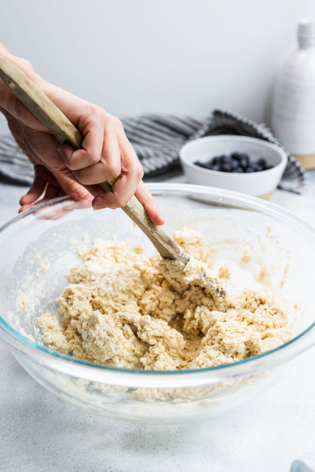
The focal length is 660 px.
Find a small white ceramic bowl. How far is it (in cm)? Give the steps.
Location: (231, 179)
Endpoints: (179, 155), (283, 170)
Size in the image = sqrt((283 - 179)^2 + (170 - 155)^2) = 105 px
True size: about 12.5 cm
Distance from the camera = focal length * true size / size in the image = 660 * 12.5 / 105 = 78.6 cm
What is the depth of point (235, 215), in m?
0.600
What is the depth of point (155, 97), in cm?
93.7
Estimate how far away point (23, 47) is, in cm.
87.2
